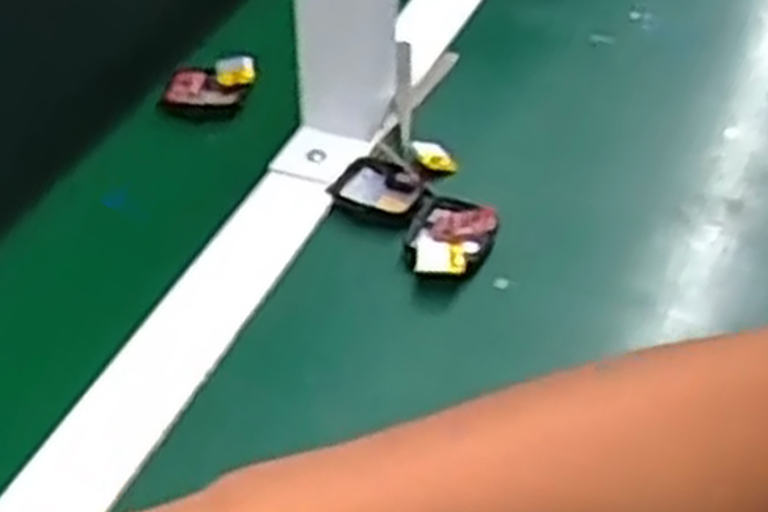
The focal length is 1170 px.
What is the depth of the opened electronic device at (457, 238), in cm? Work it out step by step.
Edges: (405, 240), (495, 240)
Actual size ≈ 4.4 cm
Size in the image = 495 - 405 = 90 px
Distance = focal length × actual size / size in the image = 1170 × 4.4 / 90 = 57.2 cm
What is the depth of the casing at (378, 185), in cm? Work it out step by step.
Edges: (329, 190), (427, 190)
Actual size ≈ 5.0 cm
Size in the image = 427 - 329 = 98 px
Distance = focal length × actual size / size in the image = 1170 × 5.0 / 98 = 59.7 cm
